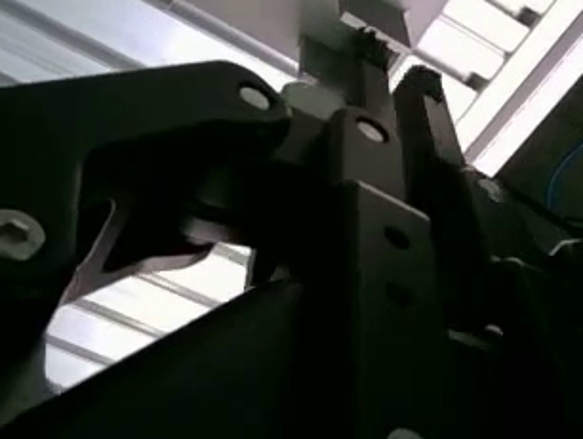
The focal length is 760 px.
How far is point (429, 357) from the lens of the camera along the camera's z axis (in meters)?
0.081

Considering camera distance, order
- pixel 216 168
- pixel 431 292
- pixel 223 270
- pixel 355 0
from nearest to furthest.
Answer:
pixel 431 292, pixel 216 168, pixel 355 0, pixel 223 270

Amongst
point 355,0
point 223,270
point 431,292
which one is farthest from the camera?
point 223,270

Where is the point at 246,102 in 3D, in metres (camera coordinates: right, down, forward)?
(-0.007, -0.018, 0.113)

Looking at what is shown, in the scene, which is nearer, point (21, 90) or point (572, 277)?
point (21, 90)

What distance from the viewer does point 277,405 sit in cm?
7.6

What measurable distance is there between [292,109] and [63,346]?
39.4 cm

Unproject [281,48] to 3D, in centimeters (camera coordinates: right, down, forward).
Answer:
(-0.5, -8.0, 34.8)

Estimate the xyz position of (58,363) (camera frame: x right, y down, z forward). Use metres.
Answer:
(-0.147, 0.090, 0.492)

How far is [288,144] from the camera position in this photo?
0.392 ft

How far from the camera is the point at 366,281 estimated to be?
0.087m

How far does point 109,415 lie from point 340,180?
0.053 m

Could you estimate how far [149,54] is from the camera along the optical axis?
0.359 metres

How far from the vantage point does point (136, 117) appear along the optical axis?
3.90 inches

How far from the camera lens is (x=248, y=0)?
334 mm

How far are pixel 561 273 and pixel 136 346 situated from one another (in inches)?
15.70

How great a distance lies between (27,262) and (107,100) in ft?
0.108

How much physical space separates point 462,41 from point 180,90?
0.268 metres

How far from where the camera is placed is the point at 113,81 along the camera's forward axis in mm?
103

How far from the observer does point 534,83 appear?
0.358 m

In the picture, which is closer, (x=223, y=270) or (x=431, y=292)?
(x=431, y=292)
